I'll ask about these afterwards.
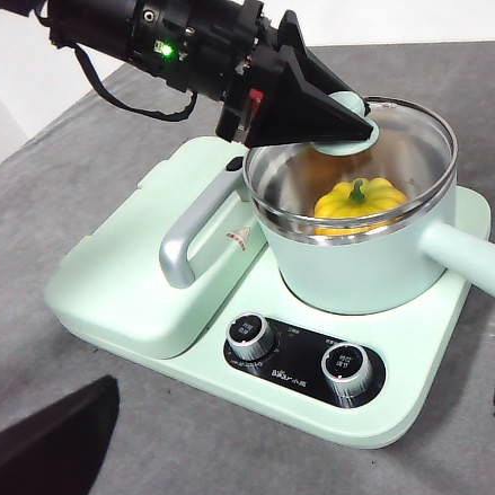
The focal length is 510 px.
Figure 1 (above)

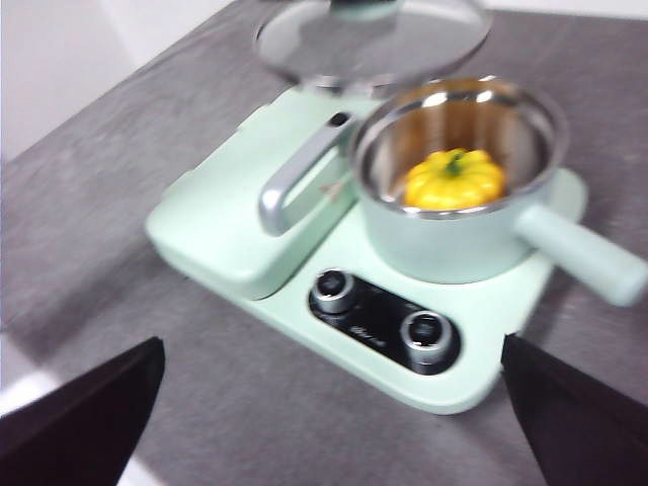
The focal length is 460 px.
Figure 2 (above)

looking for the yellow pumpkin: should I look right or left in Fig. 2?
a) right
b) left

a

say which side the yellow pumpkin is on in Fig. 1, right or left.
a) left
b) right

b

